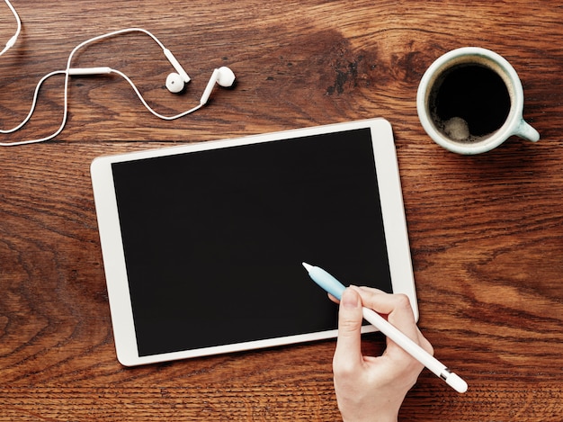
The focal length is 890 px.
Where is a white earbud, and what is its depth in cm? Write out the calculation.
Location: (175, 77)
Endpoints: (167, 49), (179, 92)
Size in the image = sqrt((179 - 167)^2 + (92 - 49)^2) = 45 px
Real size ≈ 3.7 cm
Distance = focal length * real size / size in the image = 890 * 3.7 / 45 = 73.2 cm
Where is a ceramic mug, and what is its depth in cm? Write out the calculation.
Location: (472, 102)
Endpoints: (422, 77), (539, 134)
Size in the image = sqrt((539 - 422)^2 + (134 - 77)^2) = 130 px
Real size ≈ 10.2 cm
Distance = focal length * real size / size in the image = 890 * 10.2 / 130 = 69.8 cm
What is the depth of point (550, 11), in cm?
73.3
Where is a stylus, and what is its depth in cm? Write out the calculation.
Location: (389, 331)
Endpoints: (303, 263), (465, 390)
Size in the image = sqrt((465 - 303)^2 + (390 - 263)^2) = 206 px
Real size ≈ 16.4 cm
Distance = focal length * real size / size in the image = 890 * 16.4 / 206 = 70.9 cm
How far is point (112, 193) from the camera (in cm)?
75.1
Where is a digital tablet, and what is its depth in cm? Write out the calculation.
Location: (247, 237)
Endpoints: (107, 278), (401, 194)
Size in the image = sqrt((401 - 107)^2 + (278 - 194)^2) = 306 px
Real size ≈ 25.8 cm
Distance = focal length * real size / size in the image = 890 * 25.8 / 306 = 75.0 cm
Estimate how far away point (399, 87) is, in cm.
74.2
